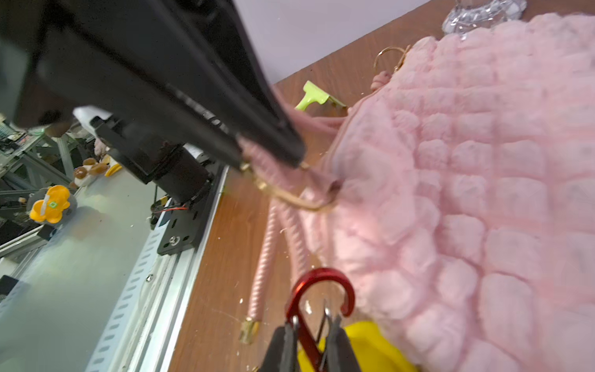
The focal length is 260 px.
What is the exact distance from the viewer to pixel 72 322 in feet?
1.29

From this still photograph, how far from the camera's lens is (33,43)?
7.8cm

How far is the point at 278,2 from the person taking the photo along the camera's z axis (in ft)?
1.73

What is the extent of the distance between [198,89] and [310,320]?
0.524 ft

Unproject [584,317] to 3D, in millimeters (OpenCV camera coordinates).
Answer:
(98, 42, 89)

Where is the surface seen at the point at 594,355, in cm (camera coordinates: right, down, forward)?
(9.6, 5.1, 8.5)

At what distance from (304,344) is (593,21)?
0.764 feet

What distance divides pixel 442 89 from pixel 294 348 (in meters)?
0.17

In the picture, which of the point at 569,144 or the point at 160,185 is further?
the point at 160,185

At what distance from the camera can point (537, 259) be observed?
0.335 ft

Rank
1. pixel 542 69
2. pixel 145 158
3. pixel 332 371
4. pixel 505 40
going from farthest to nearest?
pixel 145 158, pixel 505 40, pixel 542 69, pixel 332 371

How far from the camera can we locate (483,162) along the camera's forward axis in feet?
0.43

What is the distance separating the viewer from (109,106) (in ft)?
0.29

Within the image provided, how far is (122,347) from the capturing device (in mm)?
305

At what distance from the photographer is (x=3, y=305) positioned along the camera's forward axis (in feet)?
1.79

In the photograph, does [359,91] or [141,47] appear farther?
[359,91]

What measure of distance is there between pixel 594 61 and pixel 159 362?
387mm

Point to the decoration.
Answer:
(374, 367)
